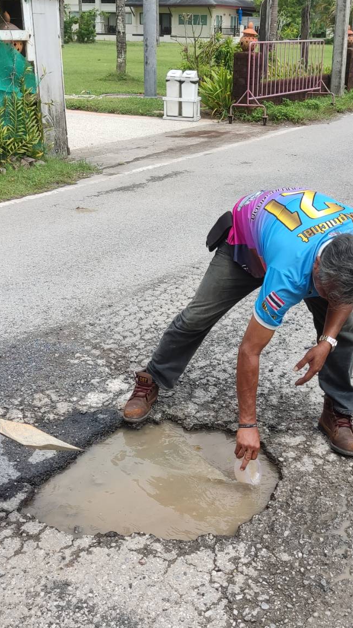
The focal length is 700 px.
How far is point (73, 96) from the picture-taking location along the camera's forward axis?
638 inches

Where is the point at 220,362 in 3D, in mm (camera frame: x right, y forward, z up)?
(239, 3808, -267)

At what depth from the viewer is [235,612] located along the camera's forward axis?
7.07ft

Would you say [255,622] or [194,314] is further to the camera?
[194,314]

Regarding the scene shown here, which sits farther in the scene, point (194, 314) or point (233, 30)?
point (233, 30)

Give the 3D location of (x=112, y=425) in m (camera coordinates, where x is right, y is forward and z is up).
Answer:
(-0.30, 3.26, -0.52)

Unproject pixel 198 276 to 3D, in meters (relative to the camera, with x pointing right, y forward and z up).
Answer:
(0.16, 5.03, 0.26)

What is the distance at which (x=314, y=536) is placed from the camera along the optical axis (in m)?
2.50

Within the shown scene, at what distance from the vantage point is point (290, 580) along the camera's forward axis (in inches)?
90.2

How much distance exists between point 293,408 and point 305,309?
53.6 inches

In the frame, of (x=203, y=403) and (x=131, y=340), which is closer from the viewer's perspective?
(x=203, y=403)

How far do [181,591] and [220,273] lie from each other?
1.36m

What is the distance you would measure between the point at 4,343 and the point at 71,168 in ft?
16.3

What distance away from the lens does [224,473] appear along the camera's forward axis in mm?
2940

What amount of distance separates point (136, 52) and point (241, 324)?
32165mm

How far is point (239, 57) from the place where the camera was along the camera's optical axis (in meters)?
13.1

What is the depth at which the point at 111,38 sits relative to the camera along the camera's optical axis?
163 feet

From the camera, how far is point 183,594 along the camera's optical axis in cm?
223

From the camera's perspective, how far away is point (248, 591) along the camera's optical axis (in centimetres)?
224

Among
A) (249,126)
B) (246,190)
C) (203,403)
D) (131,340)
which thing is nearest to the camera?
(203,403)

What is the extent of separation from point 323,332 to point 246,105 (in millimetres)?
11328

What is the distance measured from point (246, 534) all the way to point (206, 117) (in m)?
12.4

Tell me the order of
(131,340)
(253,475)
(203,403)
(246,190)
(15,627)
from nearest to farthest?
(15,627) < (253,475) < (203,403) < (131,340) < (246,190)
